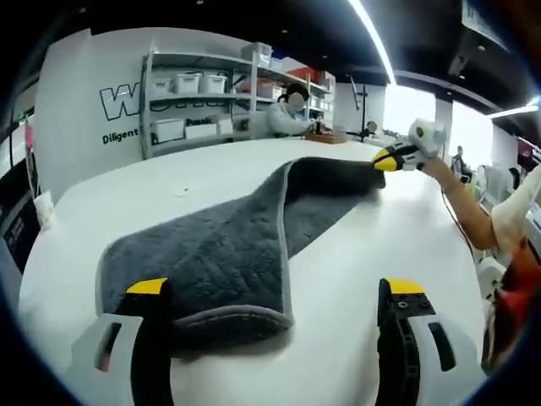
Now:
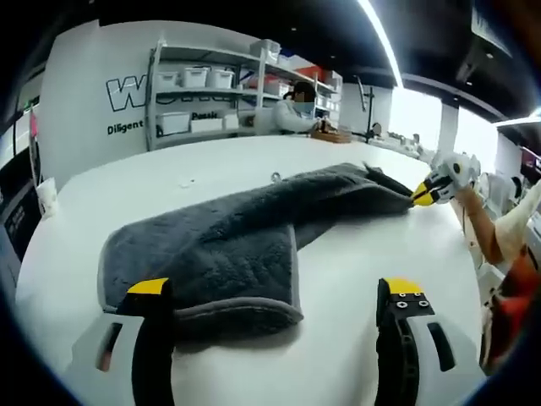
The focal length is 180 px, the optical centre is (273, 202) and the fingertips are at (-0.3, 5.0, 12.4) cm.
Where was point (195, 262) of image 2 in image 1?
[187, 272]
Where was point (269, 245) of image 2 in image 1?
[259, 252]
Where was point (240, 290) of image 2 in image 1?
[231, 299]
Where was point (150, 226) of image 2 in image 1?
[144, 237]
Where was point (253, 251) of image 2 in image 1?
[243, 259]
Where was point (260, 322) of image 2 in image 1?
[247, 329]
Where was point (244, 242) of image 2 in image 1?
[235, 250]
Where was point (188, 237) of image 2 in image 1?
[181, 247]
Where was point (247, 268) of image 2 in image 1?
[237, 276]
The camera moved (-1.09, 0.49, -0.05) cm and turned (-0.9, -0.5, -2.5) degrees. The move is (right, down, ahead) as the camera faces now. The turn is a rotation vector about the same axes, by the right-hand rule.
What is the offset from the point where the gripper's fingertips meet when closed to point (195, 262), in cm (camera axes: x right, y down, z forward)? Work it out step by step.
Same point in image 1: (187, 272)
Lens distortion: too large to triangulate
Estimated depth ≈ 14.9 cm
Right of the camera ≈ -7.3 cm
Down from the camera ≈ 5.6 cm
Offset = (right, down, depth) - fingertips = (-7.3, 5.6, 14.9) - (-0.3, 5.0, 12.4) = (-7.0, 0.6, 2.5) cm
Between the fingers? no
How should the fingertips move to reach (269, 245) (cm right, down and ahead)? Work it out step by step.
Same point in image 1: (259, 252)
Lens distortion: small
Without the rotation = (259, 252) rotated by (0.9, 0.5, 2.5) degrees = (259, 248)
Disparity in x = 259 - 269 = -10 px
Pixels from centre = 259 - 273 = -14 px
Depth = (focal length · move right - pixels from centre · move ahead) / disparity = (180 · (-1.09) - (-14) · (-0.05)) / (-10) = (-196.2 - 0.7) / (-10) = -196.9 / (-10) = 19.7 cm
Right of the camera = (x - centre x) · depth / focal length = (269 - 273) · 19.7 / 180 = -0.4 cm
Down from the camera = (y - centre y) · depth / focal length = (245 - 202) · 19.7 / 180 = 4.7 cm
Offset = (right, down, depth) - fingertips = (-0.4, 4.7, 19.7) - (-0.3, 5.0, 12.4) = (-0.1, -0.3, 7.3) cm
Between the fingers? no
